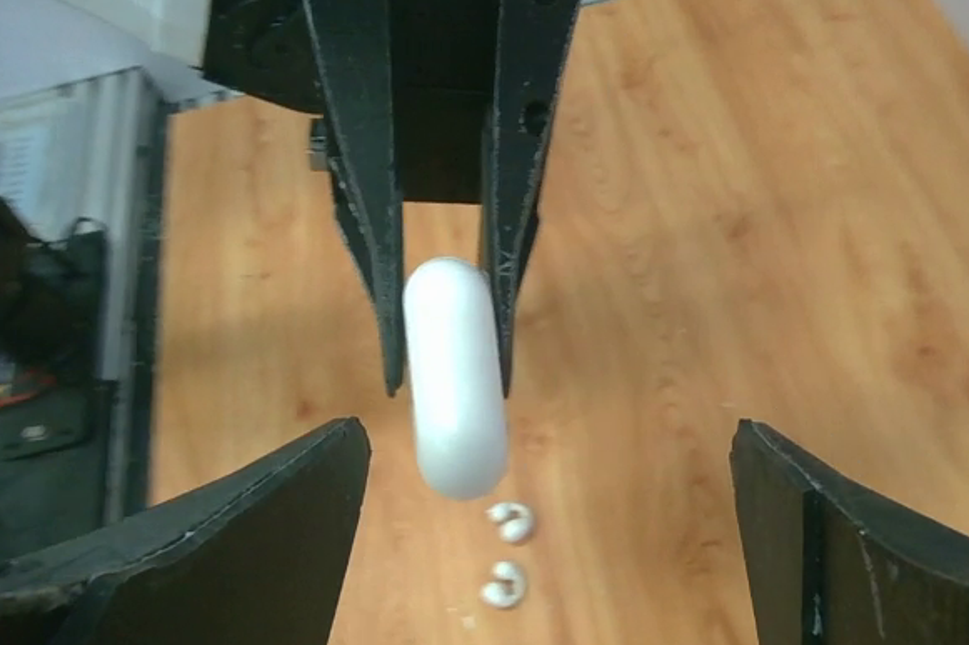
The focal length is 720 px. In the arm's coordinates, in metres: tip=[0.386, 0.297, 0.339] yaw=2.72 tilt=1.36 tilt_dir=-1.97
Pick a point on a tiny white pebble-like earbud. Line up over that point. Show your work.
Tiny white pebble-like earbud: at (511, 514)
Where the gripper would land: (602, 630)
Error right in the image ≈ -0.058 m
Error up in the image ≈ 0.071 m
Image right, in the arm's axes = (cos(yaw), sin(yaw)) = (cos(2.72), sin(2.72)) = (-0.912, 0.409)
Image up, in the arm's axes = (-sin(yaw), cos(yaw)) = (-0.409, -0.912)
Move = error right * image right + error up * image up = -0.058 * (-0.912, 0.409) + 0.071 * (-0.409, -0.912) = (0.024, -0.088) m
Target = tip + move = (0.386, 0.297) + (0.024, -0.088) = (0.410, 0.209) m
Distance to move = sqrt(0.024^2 + (-0.088)^2) = 0.091 m
Lined up before the move (within 0.02 m)? 0.091 >= 0.02, so no
